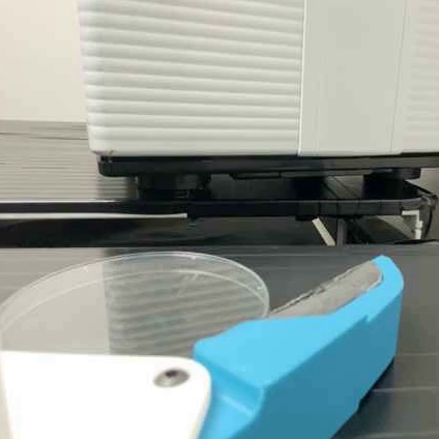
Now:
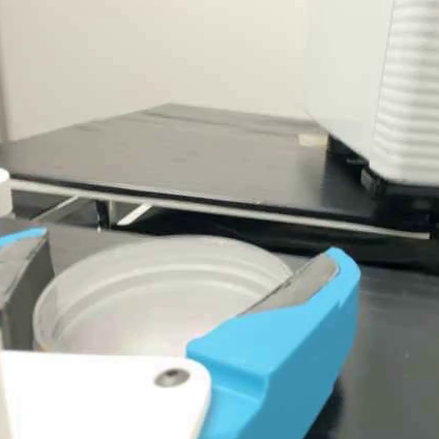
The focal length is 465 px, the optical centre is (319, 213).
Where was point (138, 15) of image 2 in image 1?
out of view
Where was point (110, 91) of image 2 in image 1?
out of view
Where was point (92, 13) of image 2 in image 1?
out of view
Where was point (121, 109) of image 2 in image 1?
out of view
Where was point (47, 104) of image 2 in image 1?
out of view
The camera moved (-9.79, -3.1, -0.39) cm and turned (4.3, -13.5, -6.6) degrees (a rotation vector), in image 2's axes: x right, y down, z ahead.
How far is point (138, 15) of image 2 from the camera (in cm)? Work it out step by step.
Same point in image 1: out of view, so can't triangulate
Depth ≈ 88.2 cm
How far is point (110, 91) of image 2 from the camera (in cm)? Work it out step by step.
Same point in image 1: out of view, so can't triangulate
Depth ≈ 93.6 cm
